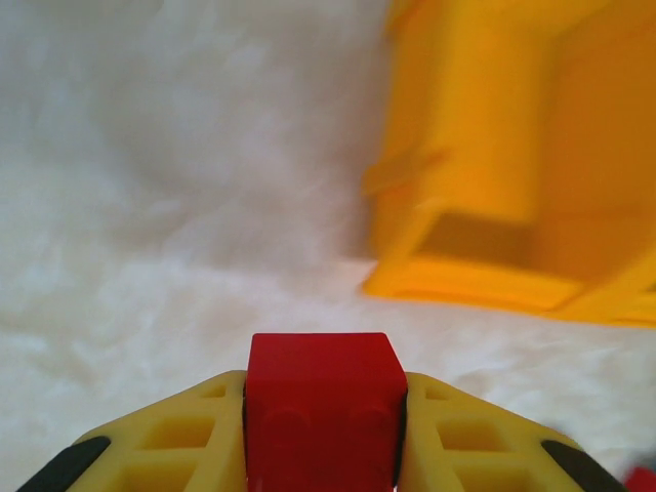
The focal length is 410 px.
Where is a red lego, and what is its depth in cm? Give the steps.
Position in the image: (326, 394)
Edges: (246, 412), (403, 412)
Apparent size = 403 - 246 = 157 px
Actual size ≈ 2.9 cm
Distance = focal length · actual size / apparent size = 410 · 2.9 / 157 = 7.6 cm
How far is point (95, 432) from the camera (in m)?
0.07
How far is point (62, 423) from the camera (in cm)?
18.3
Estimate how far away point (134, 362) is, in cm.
19.0
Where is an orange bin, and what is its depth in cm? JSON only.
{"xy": [510, 183], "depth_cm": 23.4}
